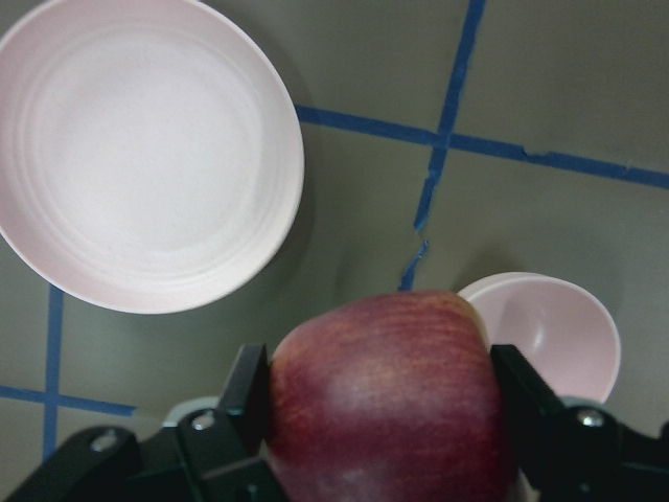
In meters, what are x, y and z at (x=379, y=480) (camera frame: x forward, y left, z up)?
(0.128, -0.010, -0.061)

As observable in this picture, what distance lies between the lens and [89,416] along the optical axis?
1.202ft

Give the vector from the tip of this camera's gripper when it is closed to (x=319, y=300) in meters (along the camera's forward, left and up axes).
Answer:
(0.184, 0.028, 0.002)

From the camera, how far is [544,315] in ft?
1.110

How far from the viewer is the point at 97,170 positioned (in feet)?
1.026

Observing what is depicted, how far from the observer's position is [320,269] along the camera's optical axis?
0.337 m

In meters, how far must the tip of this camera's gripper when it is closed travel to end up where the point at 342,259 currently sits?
0.179

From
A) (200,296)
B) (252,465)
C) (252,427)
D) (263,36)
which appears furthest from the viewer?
(200,296)

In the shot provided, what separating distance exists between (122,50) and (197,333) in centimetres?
19.0

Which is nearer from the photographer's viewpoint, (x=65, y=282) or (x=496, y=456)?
(x=496, y=456)

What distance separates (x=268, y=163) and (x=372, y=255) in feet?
0.306

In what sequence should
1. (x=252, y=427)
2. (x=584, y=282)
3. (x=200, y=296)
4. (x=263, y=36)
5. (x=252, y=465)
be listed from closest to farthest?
(x=252, y=465) → (x=252, y=427) → (x=263, y=36) → (x=200, y=296) → (x=584, y=282)

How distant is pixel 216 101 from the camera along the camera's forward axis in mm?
301

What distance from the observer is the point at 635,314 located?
1.155 ft

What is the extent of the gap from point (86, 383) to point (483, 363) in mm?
320

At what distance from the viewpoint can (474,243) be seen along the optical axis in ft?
1.094

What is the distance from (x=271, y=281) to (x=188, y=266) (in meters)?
0.056

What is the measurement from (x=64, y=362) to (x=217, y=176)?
0.597 ft

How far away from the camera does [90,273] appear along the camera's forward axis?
12.43 inches

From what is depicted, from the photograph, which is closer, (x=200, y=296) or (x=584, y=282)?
(x=200, y=296)

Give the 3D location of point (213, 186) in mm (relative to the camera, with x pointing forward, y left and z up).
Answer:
(316, 84, 40)

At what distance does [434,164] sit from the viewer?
31.8 centimetres

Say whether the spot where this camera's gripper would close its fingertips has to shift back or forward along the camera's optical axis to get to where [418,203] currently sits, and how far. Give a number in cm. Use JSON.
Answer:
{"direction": "forward", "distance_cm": 16.6}

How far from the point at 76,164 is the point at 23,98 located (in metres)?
0.048

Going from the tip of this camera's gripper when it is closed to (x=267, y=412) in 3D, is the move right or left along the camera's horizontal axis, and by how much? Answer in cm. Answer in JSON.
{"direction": "left", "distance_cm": 3.4}

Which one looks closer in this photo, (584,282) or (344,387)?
(344,387)

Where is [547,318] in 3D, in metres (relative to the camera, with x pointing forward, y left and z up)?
(0.337, -0.141, -0.048)
